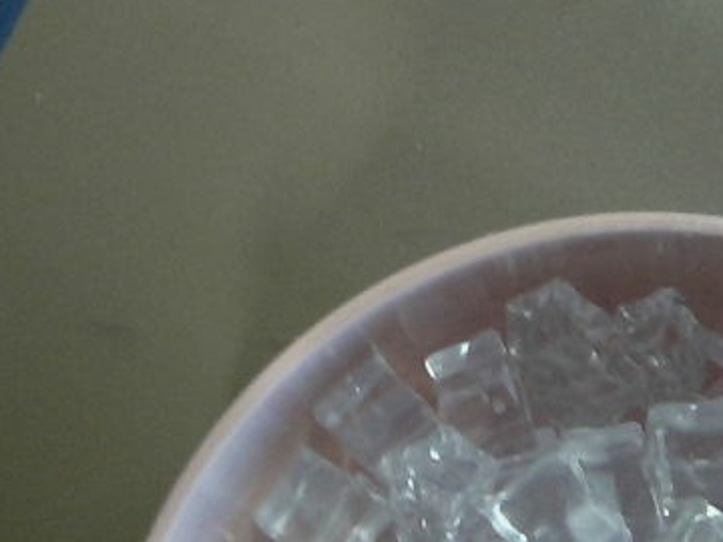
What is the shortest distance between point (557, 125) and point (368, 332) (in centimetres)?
11.0

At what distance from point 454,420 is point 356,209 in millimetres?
78

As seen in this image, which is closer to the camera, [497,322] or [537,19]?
[497,322]

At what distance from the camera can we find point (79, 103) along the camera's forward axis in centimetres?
27.7

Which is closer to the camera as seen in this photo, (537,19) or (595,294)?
(595,294)

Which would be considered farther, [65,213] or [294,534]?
[65,213]

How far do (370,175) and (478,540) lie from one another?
0.364 feet

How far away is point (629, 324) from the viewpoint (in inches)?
8.58

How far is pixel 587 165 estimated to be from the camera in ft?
0.88

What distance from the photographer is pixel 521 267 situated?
7.53 inches

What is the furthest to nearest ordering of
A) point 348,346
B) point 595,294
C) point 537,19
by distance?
1. point 537,19
2. point 595,294
3. point 348,346

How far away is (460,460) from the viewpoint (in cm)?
21.7

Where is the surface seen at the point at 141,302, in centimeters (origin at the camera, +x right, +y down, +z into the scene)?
(-6.4, 0.9, 27.6)

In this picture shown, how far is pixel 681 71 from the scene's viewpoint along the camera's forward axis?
0.880 feet

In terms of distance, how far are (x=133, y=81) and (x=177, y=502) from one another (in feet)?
0.48

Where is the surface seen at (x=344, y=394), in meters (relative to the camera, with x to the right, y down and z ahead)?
(-0.004, 0.029, 0.219)

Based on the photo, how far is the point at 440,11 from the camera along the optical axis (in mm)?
272

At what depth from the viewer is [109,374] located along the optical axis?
276 millimetres

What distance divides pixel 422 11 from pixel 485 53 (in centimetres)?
2.2

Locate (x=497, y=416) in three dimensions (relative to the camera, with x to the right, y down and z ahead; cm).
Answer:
(3.3, 3.5, 22.2)

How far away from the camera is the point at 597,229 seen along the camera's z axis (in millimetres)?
171

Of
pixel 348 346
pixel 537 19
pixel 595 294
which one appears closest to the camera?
pixel 348 346

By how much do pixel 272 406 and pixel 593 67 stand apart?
0.15 metres
